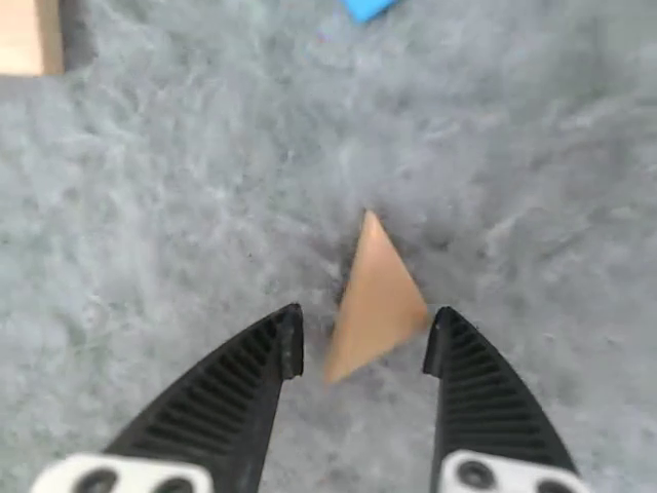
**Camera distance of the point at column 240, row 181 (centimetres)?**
11.5 centimetres

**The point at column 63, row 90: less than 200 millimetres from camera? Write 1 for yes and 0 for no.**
1

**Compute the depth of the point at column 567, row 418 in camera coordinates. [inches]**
5.9 inches

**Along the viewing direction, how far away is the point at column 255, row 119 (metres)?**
0.111 metres

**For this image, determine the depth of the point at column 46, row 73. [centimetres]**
9.7 centimetres

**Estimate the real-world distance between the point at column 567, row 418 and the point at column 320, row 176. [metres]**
0.111 metres

